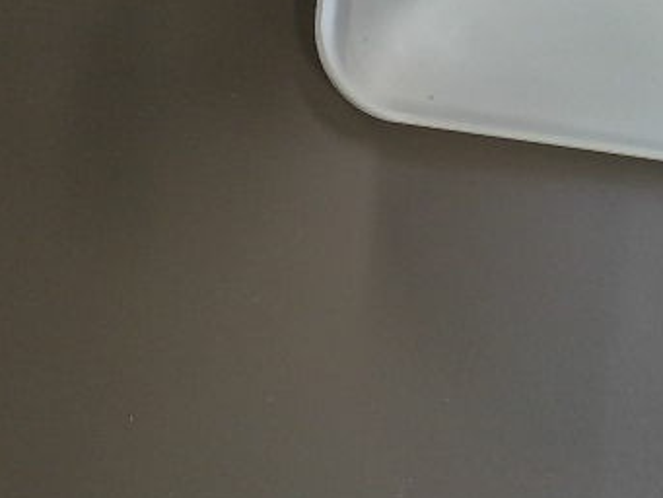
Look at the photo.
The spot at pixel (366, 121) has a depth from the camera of 35.0cm.
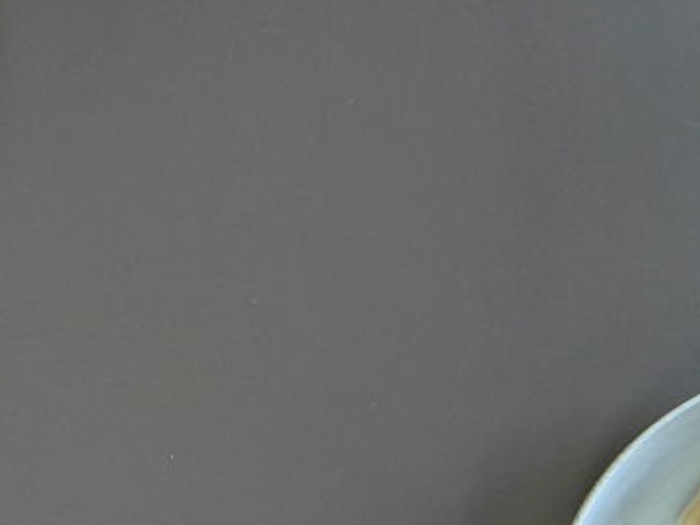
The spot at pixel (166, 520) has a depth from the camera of 32.2cm.
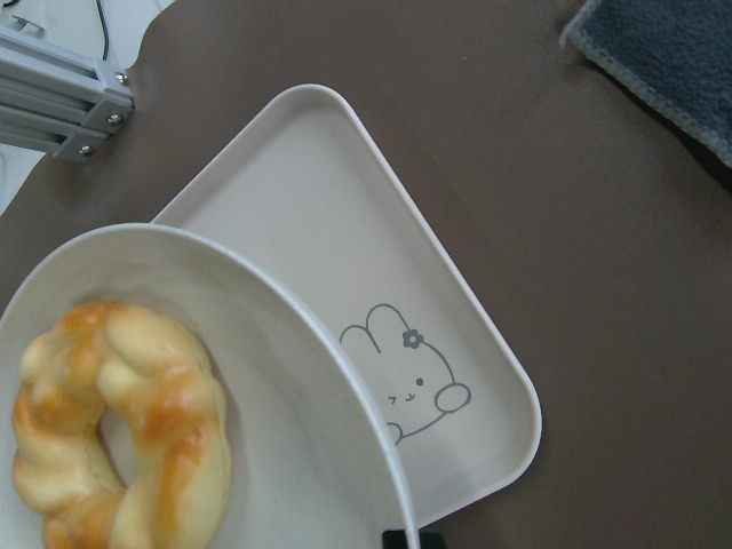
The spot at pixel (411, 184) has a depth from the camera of 26.3cm.
